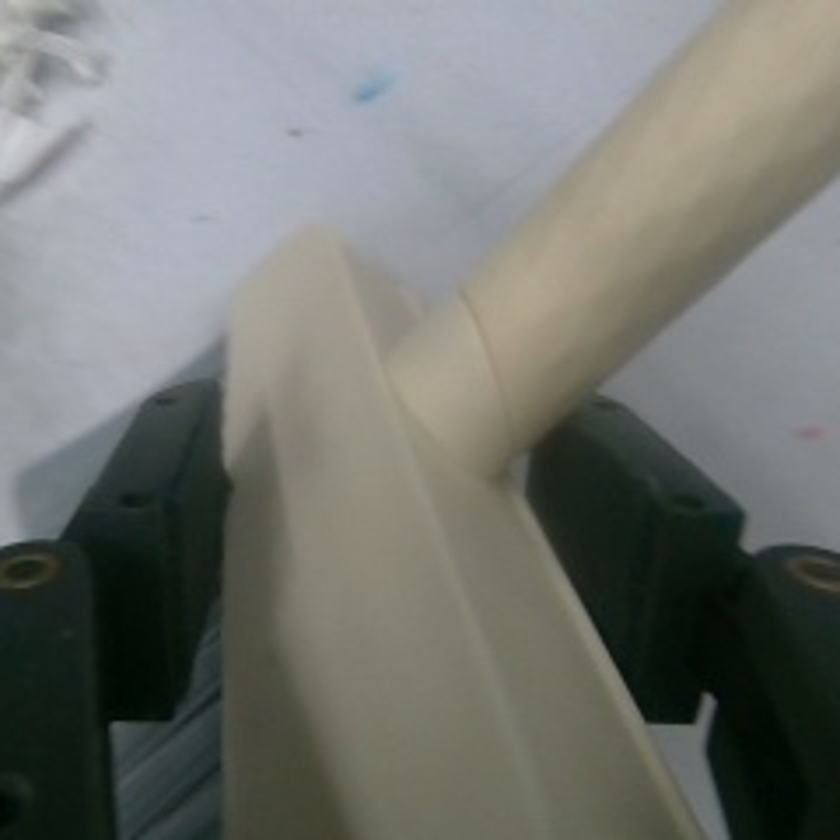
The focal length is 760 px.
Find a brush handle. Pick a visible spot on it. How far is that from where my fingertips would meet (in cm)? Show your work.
Where the fingertips would meet: pixel (376, 478), depth ≈ 11.2 cm
Brush handle: pixel (799, 75), depth ≈ 6.9 cm
Ahead = object depth - fingertip depth = 6.9 - 11.2 = -4.3 cm
Right of the fingertips ≈ 3.5 cm
Down from the fingertips ≈ -4.0 cm
Total distance = √(ahead² + right² + down²) = √((-4.3)² + 3.5² + (-4.0)²) = 6.8 cm
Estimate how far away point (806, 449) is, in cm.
15.1
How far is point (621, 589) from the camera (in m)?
0.083
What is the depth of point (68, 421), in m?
0.179
